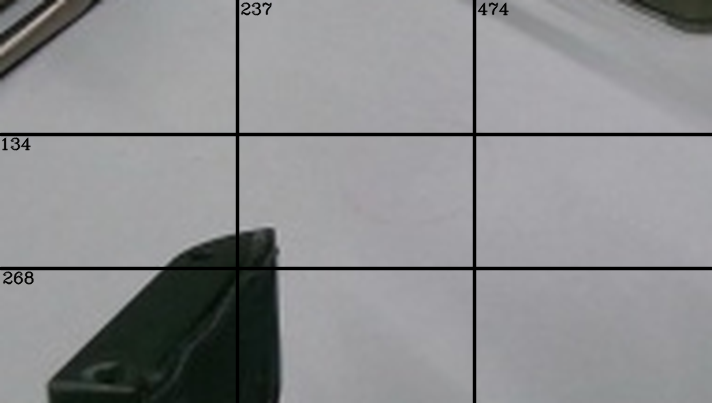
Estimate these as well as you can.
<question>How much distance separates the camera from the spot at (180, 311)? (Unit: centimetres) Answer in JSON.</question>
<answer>{"result_cm": 7.9}</answer>
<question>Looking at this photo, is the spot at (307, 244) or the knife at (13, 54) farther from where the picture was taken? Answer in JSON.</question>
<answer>{"result": "knife at (13, 54)"}</answer>
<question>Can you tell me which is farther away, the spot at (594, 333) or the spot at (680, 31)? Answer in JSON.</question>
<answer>{"result": "spot at (680, 31)"}</answer>
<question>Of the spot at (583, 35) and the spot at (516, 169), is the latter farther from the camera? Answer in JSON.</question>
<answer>{"result": false}</answer>
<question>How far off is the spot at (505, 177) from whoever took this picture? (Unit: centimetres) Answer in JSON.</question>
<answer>{"result_cm": 19.7}</answer>
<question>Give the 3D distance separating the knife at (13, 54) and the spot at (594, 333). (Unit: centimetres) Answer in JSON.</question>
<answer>{"result_cm": 20.6}</answer>
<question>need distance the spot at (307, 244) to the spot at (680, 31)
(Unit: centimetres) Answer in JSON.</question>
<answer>{"result_cm": 12.4}</answer>
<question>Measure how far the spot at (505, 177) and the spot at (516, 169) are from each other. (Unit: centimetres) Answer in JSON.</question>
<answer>{"result_cm": 0.4}</answer>
